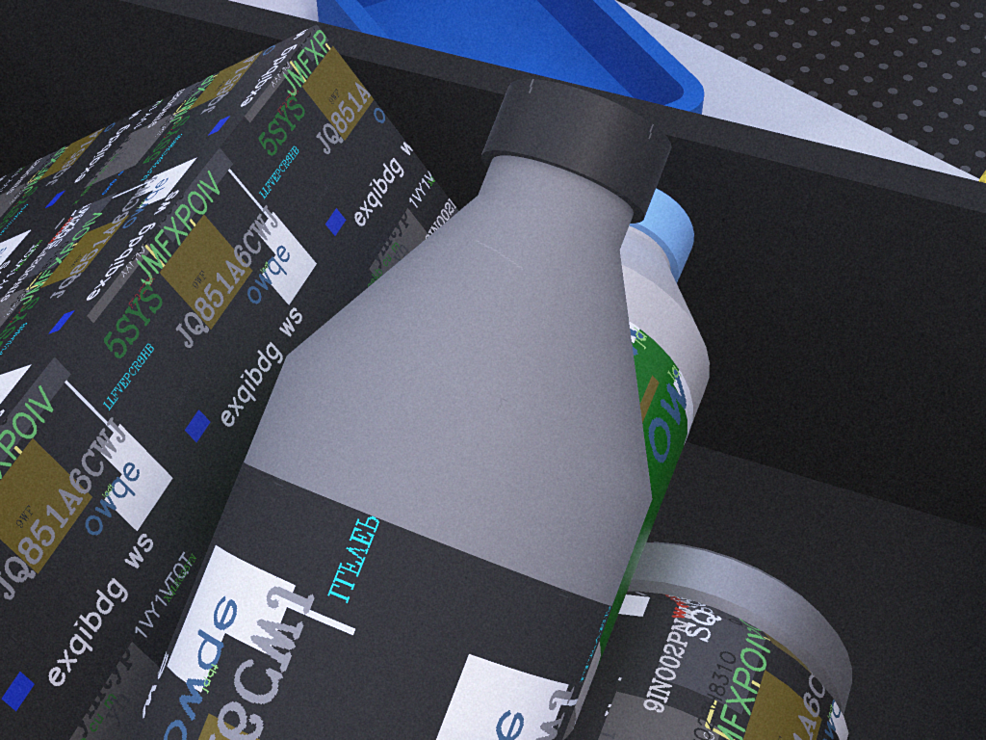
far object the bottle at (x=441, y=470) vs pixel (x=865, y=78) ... pixel (x=865, y=78)
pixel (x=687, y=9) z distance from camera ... 1.923 metres
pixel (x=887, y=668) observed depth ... 0.422 metres
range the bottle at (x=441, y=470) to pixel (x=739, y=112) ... 0.395 metres
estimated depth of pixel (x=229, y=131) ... 0.348 metres
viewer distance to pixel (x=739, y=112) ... 0.588 metres
